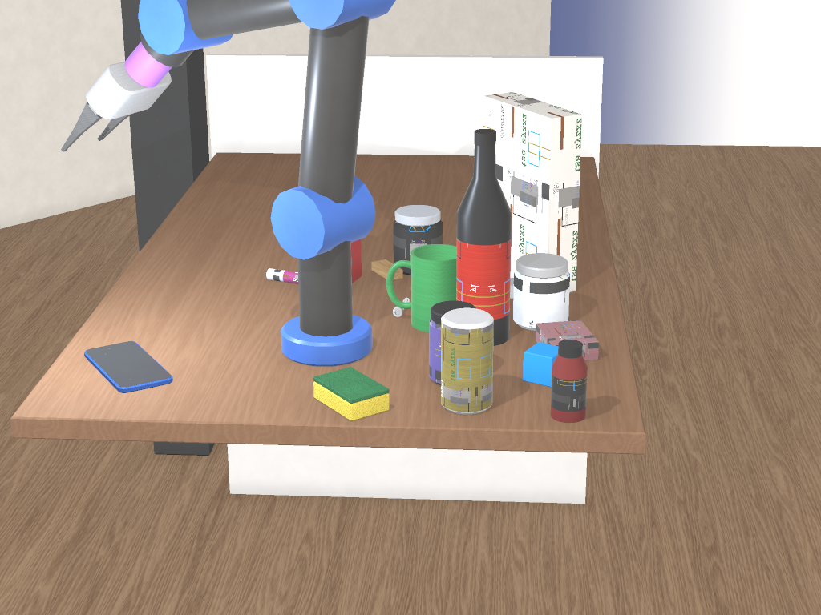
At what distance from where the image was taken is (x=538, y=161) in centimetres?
219.8

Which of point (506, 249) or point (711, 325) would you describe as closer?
point (506, 249)

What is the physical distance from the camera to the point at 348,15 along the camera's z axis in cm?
181.3

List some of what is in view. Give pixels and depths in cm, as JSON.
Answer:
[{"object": "block", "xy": [539, 363], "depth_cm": 192.2}]

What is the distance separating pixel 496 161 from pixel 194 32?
1.722 ft

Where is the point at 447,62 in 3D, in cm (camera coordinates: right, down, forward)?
(7.6, -50.1, 299.5)

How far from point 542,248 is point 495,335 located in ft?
0.758

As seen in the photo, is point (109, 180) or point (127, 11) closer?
point (127, 11)

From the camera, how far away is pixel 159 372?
1957mm

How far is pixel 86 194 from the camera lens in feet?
18.246

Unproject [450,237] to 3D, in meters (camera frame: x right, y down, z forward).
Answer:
(0.069, -0.122, 2.534)

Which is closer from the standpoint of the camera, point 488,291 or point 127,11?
point 488,291

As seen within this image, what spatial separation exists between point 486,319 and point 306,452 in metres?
1.576

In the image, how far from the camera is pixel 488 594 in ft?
9.729

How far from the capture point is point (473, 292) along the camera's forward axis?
2.034 meters

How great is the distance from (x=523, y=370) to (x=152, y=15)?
729mm

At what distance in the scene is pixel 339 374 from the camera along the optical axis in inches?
74.48

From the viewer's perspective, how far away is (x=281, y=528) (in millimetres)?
3228
